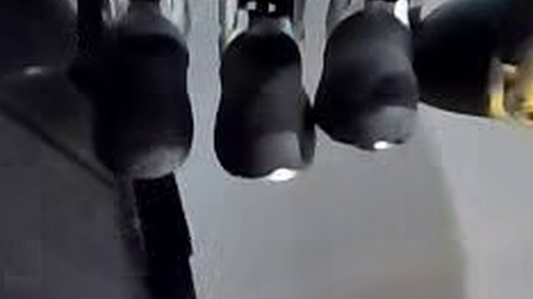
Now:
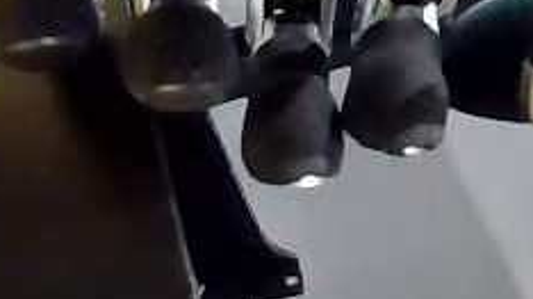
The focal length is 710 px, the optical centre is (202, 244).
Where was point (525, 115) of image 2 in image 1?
on the gripper
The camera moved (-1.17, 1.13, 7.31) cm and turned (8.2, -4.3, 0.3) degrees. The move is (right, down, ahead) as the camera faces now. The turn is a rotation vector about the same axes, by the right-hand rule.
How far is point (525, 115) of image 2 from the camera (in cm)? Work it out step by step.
Match in image 1: it moves with the camera, so can't triangulate
Depth by eye ≈ 9.7 cm
